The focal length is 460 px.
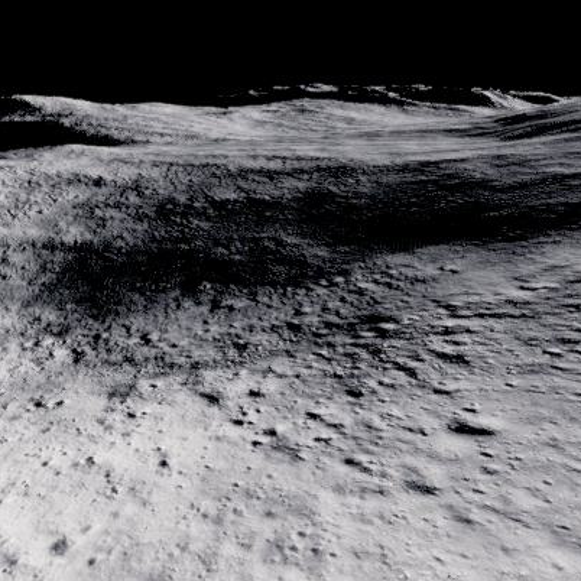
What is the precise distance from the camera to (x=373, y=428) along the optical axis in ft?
51.4

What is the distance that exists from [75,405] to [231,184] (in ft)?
195

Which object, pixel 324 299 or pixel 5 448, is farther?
pixel 324 299

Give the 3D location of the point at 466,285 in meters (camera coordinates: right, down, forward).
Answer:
(11.75, -0.38, 29.67)

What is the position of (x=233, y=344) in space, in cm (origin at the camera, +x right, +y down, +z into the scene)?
(-335, 321, 3007)

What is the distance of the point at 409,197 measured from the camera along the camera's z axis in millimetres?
56465

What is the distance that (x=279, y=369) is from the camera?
945 inches

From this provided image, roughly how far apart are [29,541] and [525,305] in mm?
22348

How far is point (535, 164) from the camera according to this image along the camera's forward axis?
5981 centimetres

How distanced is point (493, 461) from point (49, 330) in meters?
38.3

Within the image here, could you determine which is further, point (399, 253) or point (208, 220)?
point (208, 220)

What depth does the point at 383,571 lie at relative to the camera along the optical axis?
9.57 m

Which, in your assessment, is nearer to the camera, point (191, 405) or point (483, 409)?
point (483, 409)

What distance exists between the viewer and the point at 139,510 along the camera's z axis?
13703mm

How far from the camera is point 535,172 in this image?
54.7 metres

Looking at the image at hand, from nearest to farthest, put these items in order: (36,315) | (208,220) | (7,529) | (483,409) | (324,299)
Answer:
(7,529), (483,409), (324,299), (36,315), (208,220)

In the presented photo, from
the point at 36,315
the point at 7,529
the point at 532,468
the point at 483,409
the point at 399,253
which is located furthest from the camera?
the point at 36,315

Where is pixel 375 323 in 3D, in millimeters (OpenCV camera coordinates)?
(5178, 1843, 27569)

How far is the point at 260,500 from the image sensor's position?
13.0m

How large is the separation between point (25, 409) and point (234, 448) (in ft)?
46.6

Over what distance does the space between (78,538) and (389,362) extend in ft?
43.3

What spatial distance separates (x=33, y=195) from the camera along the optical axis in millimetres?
74080

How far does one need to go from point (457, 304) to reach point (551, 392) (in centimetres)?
1218
